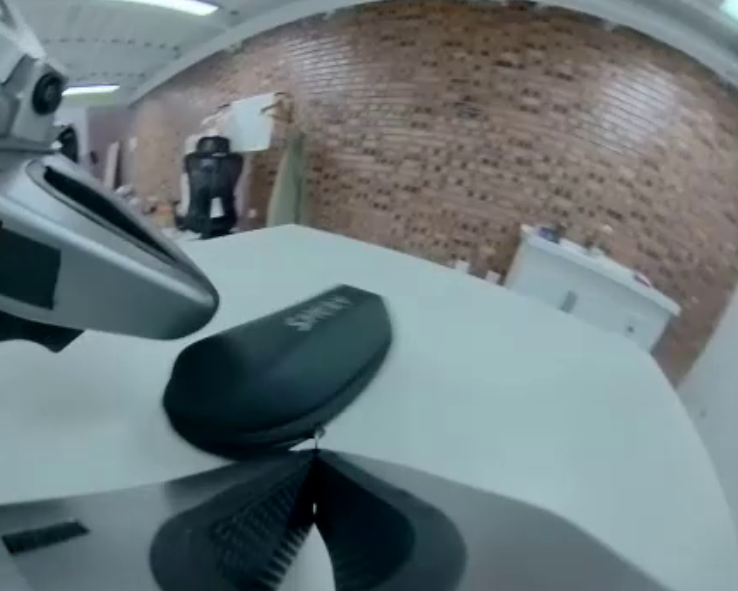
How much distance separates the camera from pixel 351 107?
1.902 m

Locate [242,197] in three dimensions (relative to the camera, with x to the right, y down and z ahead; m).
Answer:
(-1.370, -1.136, 2.623)

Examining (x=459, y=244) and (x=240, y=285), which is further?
(x=459, y=244)

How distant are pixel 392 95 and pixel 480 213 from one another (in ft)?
3.503

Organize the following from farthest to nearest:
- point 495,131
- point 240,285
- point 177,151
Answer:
1. point 177,151
2. point 495,131
3. point 240,285

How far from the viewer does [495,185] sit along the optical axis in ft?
5.520

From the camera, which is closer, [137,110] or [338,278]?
[338,278]

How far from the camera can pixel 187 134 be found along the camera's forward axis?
2.809 meters

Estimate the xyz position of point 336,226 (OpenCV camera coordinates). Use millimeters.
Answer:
(-279, -622, 2321)

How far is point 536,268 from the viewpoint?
4.385ft

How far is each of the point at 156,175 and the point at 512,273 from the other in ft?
17.449

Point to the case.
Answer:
(273, 358)

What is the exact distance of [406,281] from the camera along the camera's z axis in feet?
1.269

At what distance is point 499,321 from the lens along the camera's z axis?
32.8cm

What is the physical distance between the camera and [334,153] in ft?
6.881

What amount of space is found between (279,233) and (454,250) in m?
1.648

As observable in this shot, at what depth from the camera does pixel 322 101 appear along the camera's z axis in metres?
1.979

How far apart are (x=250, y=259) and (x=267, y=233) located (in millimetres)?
160
